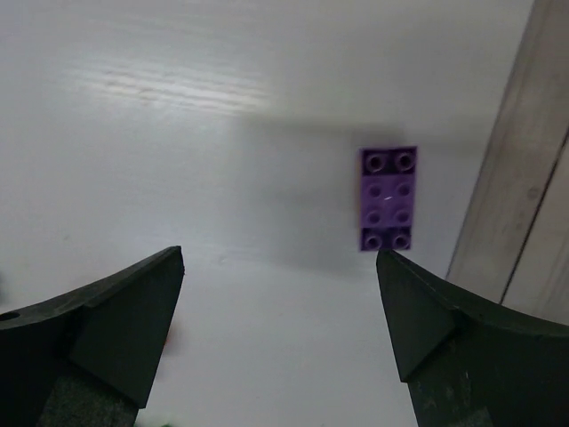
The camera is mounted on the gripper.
Can you tell how far the point at column 539, row 38 is from the camera? (in mm) Leave out the unit.
Answer: 188
Which one is closer to the lens, the point at column 100, row 263 or the point at column 302, row 63, in this image?
Answer: point at column 302, row 63
The point at column 515, row 256 is how far from the camera? (in mm) Leave out the unit.
Answer: 231
What's the spatial distance between the point at column 100, row 263 and the point at column 124, row 261? (in mm) Leave out the unit.
Answer: 17
From this vantage point, how far off is the point at column 283, row 309? (in mm) Leave out the unit.
Answer: 251
Length of the straight line joining the point at column 302, row 63 and the point at column 539, row 38? (in mm) Leave out the unit.
Answer: 130
What's the distance to the point at column 124, row 261 from the camera position? (in mm) Leave out the unit.
Answer: 243
What distance is the point at column 310, row 276 from the camera at? (in mm) Leave out the unit.
Answer: 241
